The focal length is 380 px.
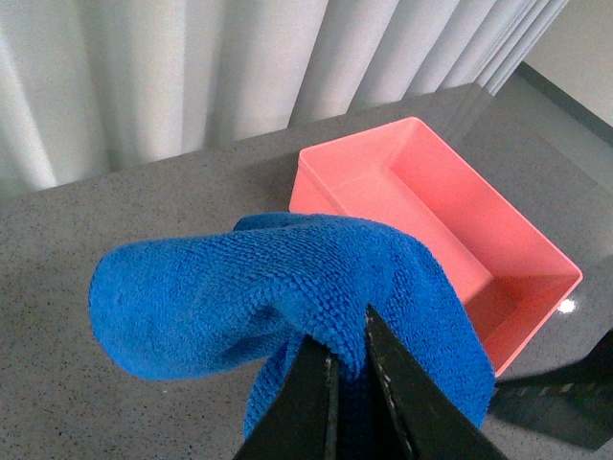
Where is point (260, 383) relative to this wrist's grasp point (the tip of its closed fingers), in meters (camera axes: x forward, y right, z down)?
(0.008, -0.022, 0.021)

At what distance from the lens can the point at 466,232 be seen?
0.576 meters

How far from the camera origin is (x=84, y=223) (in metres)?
0.443

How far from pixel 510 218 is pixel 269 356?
1.622 feet

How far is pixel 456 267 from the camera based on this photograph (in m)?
0.555

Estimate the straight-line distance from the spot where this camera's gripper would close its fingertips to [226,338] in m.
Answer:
0.031

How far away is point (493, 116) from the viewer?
0.900m

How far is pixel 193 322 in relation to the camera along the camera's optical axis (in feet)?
0.348

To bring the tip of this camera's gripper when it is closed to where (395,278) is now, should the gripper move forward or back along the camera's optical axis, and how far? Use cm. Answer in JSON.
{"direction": "forward", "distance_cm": 2.0}

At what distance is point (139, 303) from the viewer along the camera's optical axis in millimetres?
122

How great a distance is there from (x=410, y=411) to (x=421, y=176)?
0.573 meters

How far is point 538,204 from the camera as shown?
0.728 meters

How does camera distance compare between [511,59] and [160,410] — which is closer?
[160,410]

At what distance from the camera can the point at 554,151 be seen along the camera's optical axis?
0.883 meters

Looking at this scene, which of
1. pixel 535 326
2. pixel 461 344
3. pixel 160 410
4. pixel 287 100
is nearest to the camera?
pixel 461 344

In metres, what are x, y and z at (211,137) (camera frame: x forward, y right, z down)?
(0.590, -0.147, -0.152)

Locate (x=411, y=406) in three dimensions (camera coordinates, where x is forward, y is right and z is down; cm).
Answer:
(6.5, 1.8, 2.9)

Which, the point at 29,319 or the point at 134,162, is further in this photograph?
the point at 134,162

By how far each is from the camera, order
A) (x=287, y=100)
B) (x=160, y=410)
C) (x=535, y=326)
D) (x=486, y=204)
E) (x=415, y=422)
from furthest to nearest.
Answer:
1. (x=287, y=100)
2. (x=486, y=204)
3. (x=535, y=326)
4. (x=160, y=410)
5. (x=415, y=422)

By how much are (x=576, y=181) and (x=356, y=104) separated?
52.0 cm

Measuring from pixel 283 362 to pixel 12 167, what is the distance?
47.4 cm

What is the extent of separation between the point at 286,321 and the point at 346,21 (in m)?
0.550

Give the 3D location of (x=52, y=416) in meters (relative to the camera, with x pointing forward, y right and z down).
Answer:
(0.323, -0.217, 0.154)

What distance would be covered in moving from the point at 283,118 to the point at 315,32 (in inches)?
5.91

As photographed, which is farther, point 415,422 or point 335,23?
point 335,23

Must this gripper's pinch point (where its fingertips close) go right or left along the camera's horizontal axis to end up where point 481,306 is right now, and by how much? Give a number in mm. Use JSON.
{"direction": "right", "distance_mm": 233}

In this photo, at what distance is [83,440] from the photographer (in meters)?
0.320
